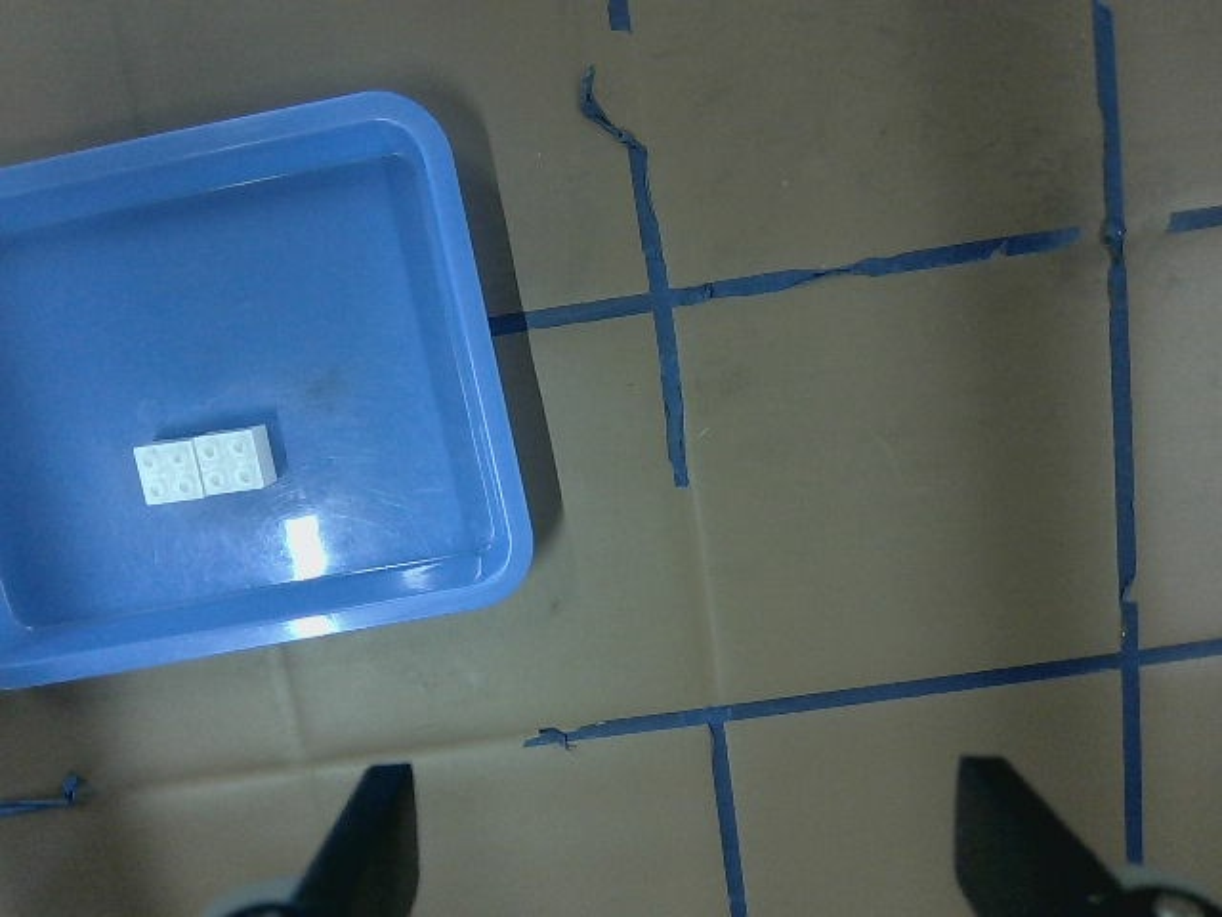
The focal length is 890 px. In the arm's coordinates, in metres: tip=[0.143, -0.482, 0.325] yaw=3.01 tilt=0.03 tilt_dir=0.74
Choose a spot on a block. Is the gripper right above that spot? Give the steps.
Block: at (235, 457)
Where the gripper would land: (649, 483)
Gap right in the picture: about -0.221 m
Gap up in the picture: about 0.021 m
Picture right, in the arm's axes = (cos(yaw), sin(yaw)) = (cos(3.01), sin(3.01)) = (-0.991, 0.131)
Picture up, in the arm's axes = (-sin(yaw), cos(yaw)) = (-0.131, -0.991)
Move = gap right * picture right + gap up * picture up = -0.221 * (-0.991, 0.131) + 0.021 * (-0.131, -0.991) = (0.216, -0.050) m
Goal = tip + move = (0.143, -0.482) + (0.216, -0.050) = (0.359, -0.532) m
Distance to move = sqrt(0.216^2 + (-0.050)^2) = 0.222 m
Lined up (within 0.02 m)? 0.222 >= 0.02, so no
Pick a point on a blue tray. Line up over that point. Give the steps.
Blue tray: at (260, 268)
Where the gripper would land: (649, 483)
Gap right in the picture: about -0.205 m
Gap up in the picture: about 0.121 m
Picture right, in the arm's axes = (cos(yaw), sin(yaw)) = (cos(3.01), sin(3.01)) = (-0.991, 0.131)
Picture up, in the arm's axes = (-sin(yaw), cos(yaw)) = (-0.131, -0.991)
Move = gap right * picture right + gap up * picture up = -0.205 * (-0.991, 0.131) + 0.121 * (-0.131, -0.991) = (0.187, -0.147) m
Goal = tip + move = (0.143, -0.482) + (0.187, -0.147) = (0.330, -0.629) m
Distance to move = sqrt(0.187^2 + (-0.147)^2) = 0.238 m
Already lined up (within 0.02 m)? 0.238 >= 0.02, so no
